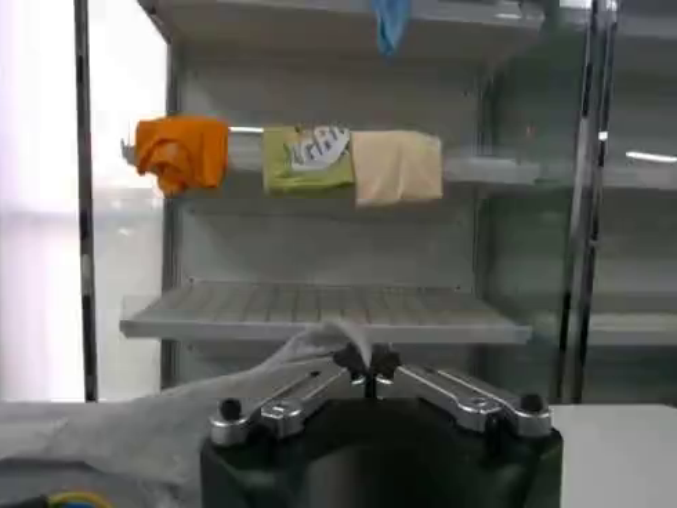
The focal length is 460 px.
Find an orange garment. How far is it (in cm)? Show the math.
Location: (178, 141)
Edge pixels: (136, 155), (227, 155)
Size in pixels = 227 − 136 = 91 px
Real size ≈ 18.4 cm
Depth = focal length × real size ÷ size in pixels = 460 × 18.4 ÷ 91 = 93.0 cm
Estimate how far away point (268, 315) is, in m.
1.051
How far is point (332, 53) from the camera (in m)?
1.239
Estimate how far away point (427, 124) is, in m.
1.375
